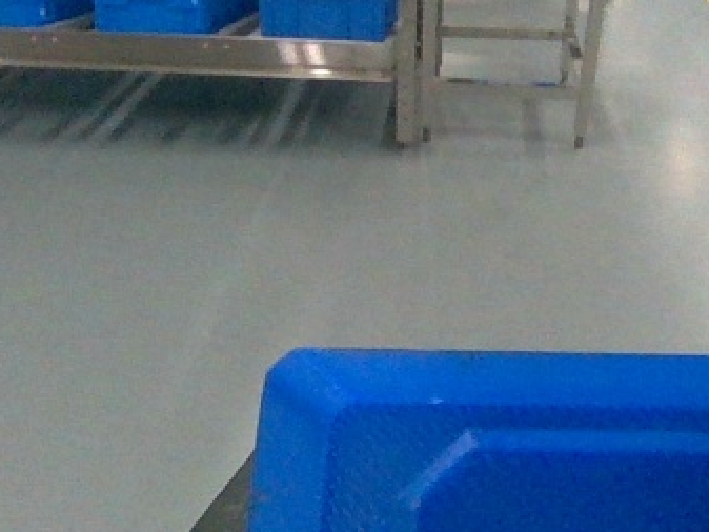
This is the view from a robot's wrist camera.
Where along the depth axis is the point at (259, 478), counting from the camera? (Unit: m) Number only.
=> 0.066
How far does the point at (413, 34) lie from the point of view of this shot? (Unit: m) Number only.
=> 2.387
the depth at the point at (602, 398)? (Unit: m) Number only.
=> 0.064
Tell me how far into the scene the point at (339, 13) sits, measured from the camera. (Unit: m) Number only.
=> 2.281
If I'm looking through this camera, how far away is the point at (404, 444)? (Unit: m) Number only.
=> 0.064
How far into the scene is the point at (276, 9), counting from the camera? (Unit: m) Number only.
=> 2.299
